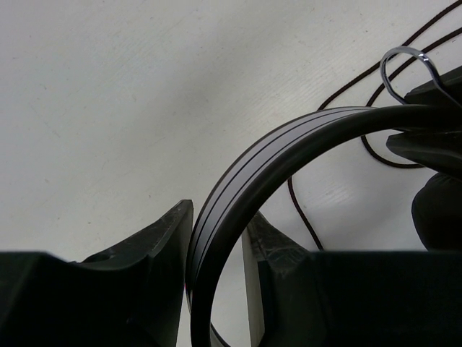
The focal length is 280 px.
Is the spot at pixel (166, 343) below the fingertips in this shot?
yes
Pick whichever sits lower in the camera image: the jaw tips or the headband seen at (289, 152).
the jaw tips
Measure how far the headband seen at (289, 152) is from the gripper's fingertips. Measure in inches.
2.7 in
